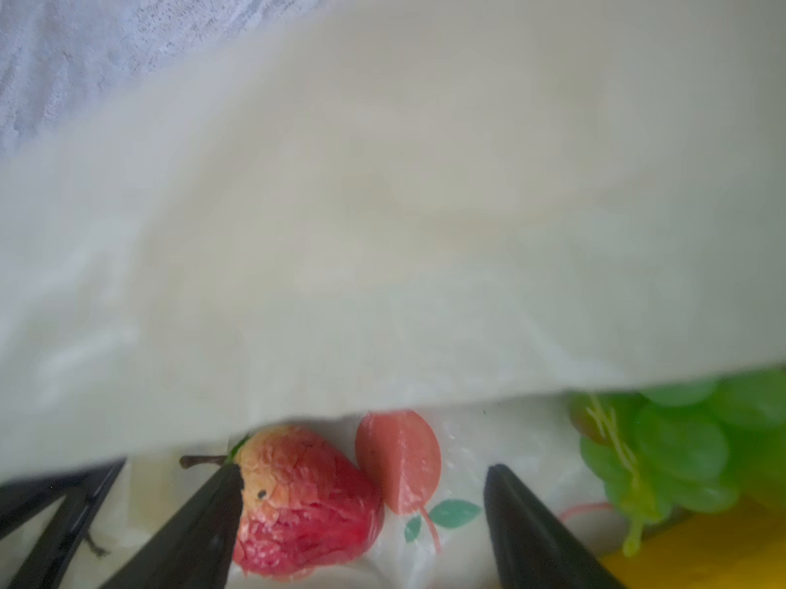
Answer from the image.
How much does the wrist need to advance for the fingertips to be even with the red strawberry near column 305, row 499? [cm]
1.8 cm
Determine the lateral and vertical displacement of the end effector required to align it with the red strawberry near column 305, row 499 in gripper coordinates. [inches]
left 1.0 in, down 1.3 in
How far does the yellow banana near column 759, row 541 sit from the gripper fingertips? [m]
0.133 m
